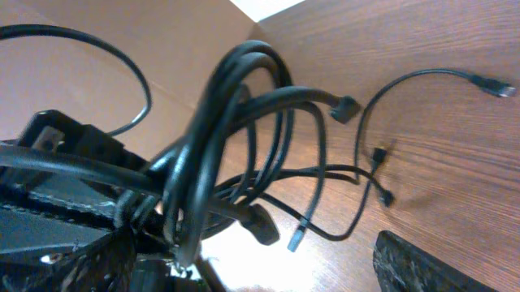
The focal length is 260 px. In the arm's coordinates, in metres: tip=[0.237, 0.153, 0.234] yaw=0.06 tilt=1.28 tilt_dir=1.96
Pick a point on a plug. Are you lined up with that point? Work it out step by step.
Plug: pixel (496, 88)
Spot straight below the gripper: (257, 242)
Gap right in the picture ≈ 0.117 m
Gap up in the picture ≈ 0.198 m
Picture right, in the arm's axes = (cos(yaw), sin(yaw)) = (cos(0.06), sin(0.06)) = (0.998, 0.060)
Picture up, in the arm's axes = (-sin(yaw), cos(yaw)) = (-0.060, 0.998)
Move = gap right × picture right + gap up × picture up = 0.117 × (0.998, 0.060) + 0.198 × (-0.060, 0.998) = (0.105, 0.205) m
New position = tip + move = (0.237, 0.153) + (0.105, 0.205) = (0.342, 0.358) m
Length of the move = √(0.105² + 0.205²) = 0.230 m
Lined up (within 0.02 m)? 0.230 ≥ 0.02, so no
